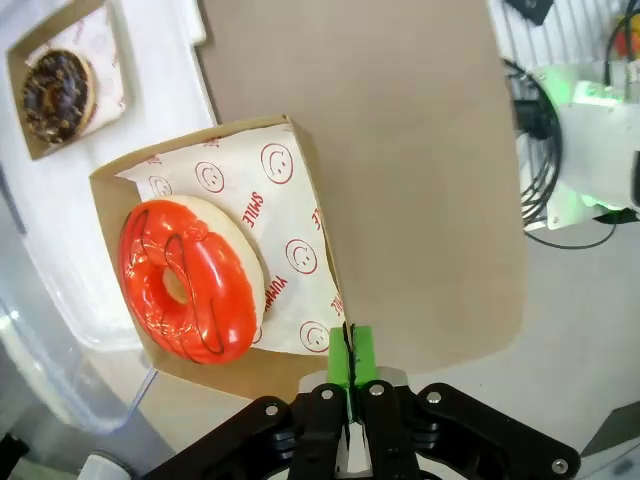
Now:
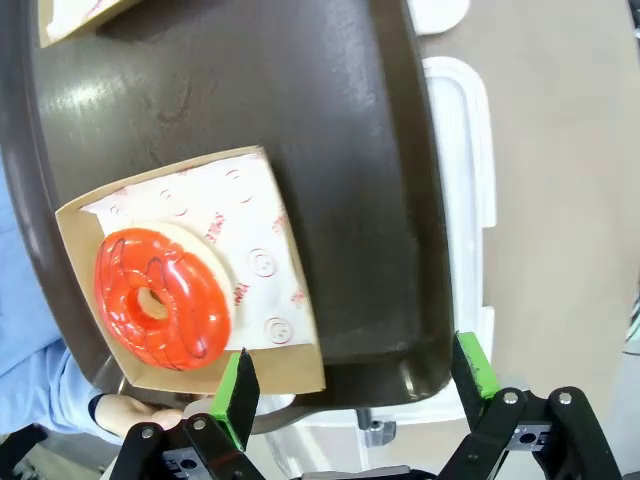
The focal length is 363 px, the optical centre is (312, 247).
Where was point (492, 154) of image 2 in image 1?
out of view
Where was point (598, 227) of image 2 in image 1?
[424, 20]
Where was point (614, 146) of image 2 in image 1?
out of view
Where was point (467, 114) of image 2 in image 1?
out of view
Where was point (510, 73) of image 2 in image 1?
out of view
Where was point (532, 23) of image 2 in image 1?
out of view
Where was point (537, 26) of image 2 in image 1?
out of view
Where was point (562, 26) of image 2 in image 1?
out of view
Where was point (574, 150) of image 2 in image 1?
out of view
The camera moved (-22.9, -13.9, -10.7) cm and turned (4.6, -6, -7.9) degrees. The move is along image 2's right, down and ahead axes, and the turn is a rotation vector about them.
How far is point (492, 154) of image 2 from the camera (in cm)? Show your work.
Same point in image 1: out of view, so can't triangulate
Depth by eye: about 36.7 cm
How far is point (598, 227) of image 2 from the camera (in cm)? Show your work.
Same point in image 1: (424, 20)
Lens distortion: too large to triangulate
Depth by eye: about 38.3 cm
